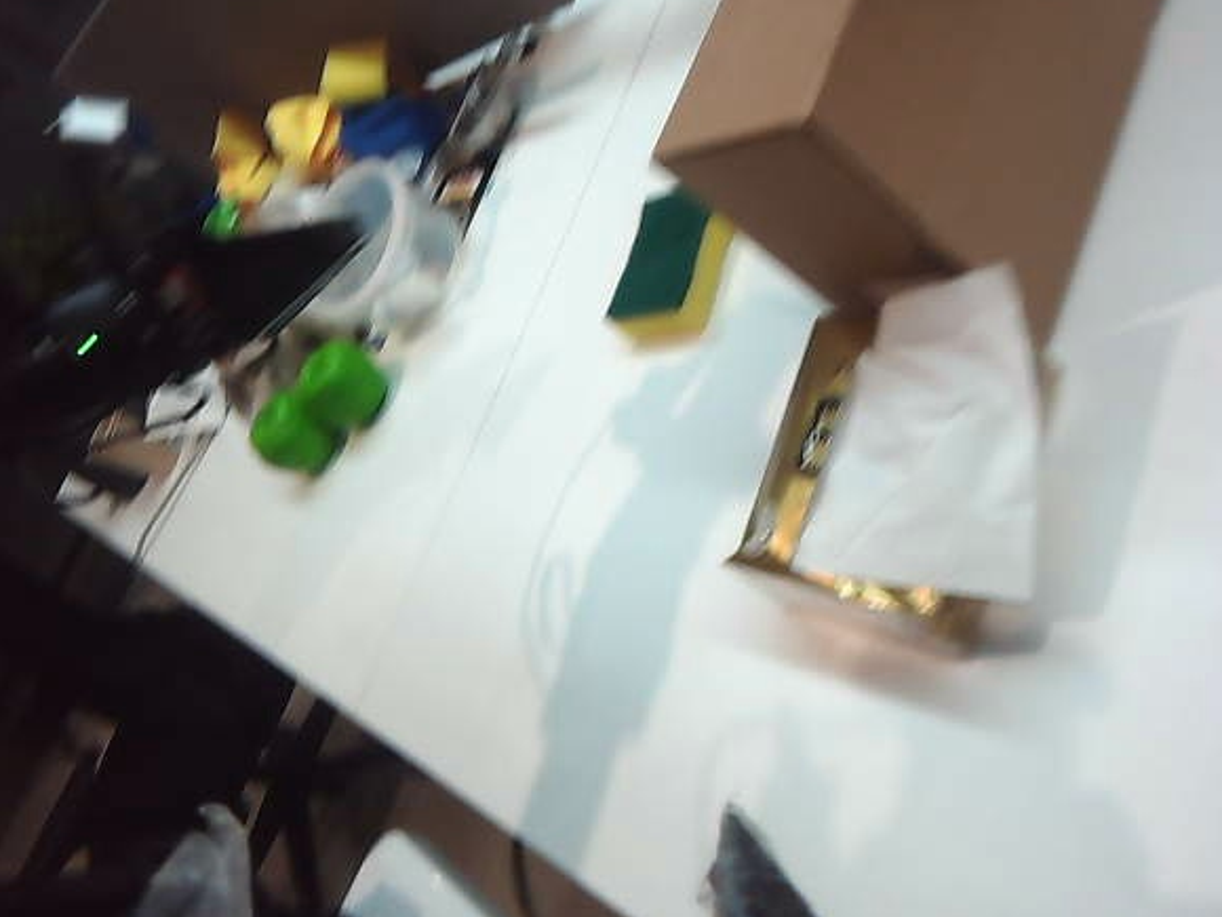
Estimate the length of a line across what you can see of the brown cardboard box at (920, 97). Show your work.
Actual size ≈ 19.1 cm
Endpoints: (711, 27), (1107, 160)
Size in pixels = √((1107 − 711)² + (160 − 27)²) = 418 px
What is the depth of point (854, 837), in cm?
39.6
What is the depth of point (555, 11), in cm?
95.7
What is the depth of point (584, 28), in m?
0.962
